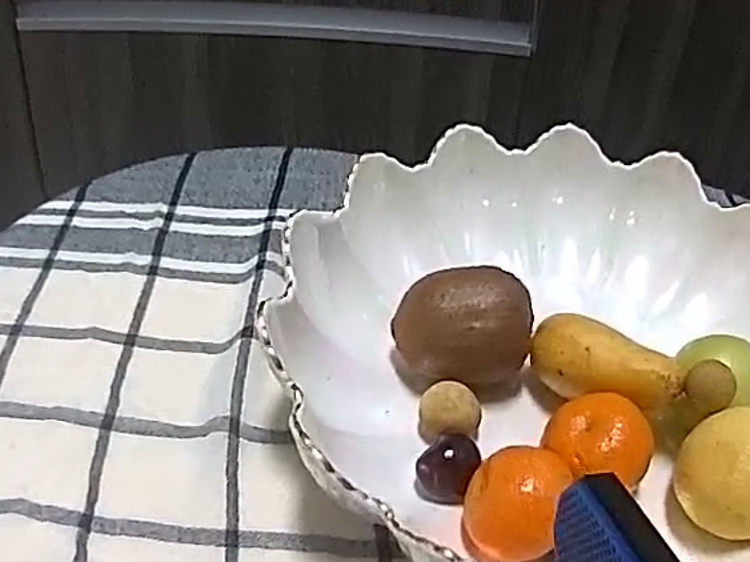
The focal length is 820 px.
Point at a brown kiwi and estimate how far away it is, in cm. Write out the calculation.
Pixel: (461, 325)
Opposite edges: (390, 328), (533, 328)
Apparent span = 533 - 390 = 143 px
Real span ≈ 6.3 cm
Depth = focal length · real span / apparent span = 820 · 6.3 / 143 = 36.1 cm
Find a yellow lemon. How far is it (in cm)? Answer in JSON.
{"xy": [738, 473], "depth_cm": 26.2}
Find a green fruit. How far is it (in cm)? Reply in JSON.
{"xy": [732, 358], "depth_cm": 31.3}
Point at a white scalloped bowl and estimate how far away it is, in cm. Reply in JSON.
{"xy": [586, 207], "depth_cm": 41.9}
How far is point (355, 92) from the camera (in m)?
0.902
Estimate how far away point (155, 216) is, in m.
0.484
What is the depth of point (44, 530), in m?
0.316
